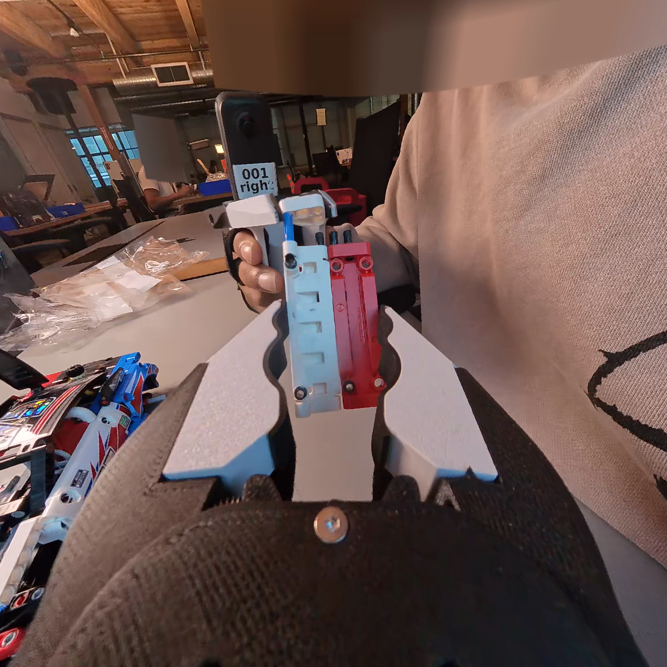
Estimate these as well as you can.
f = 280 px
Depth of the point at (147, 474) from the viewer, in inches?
I'd estimate 2.4 inches.
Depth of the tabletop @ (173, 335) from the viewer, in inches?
I'd estimate 16.8 inches.
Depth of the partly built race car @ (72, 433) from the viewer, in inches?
I'd estimate 8.1 inches.
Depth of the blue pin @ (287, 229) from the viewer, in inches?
I'd estimate 5.7 inches.
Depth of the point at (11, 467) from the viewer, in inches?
I'd estimate 7.0 inches.
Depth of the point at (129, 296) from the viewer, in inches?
I'd estimate 19.6 inches.
